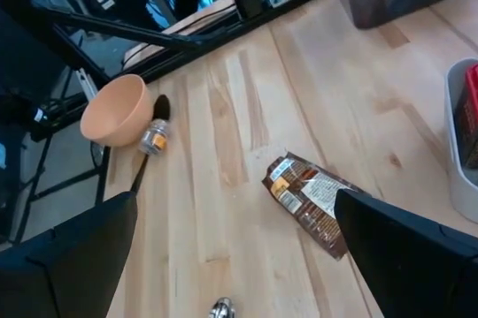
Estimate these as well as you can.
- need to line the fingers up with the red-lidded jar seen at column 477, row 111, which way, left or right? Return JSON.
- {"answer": "right"}
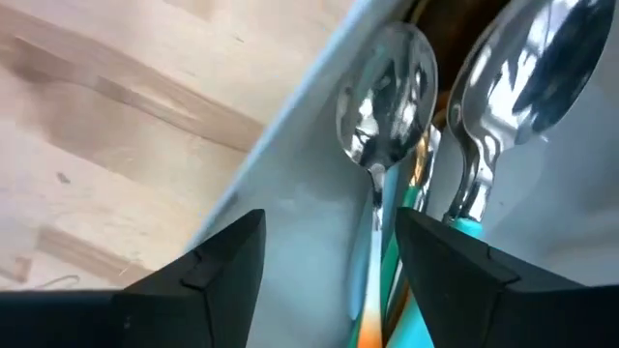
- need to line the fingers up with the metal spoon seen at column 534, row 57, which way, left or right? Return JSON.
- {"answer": "right"}
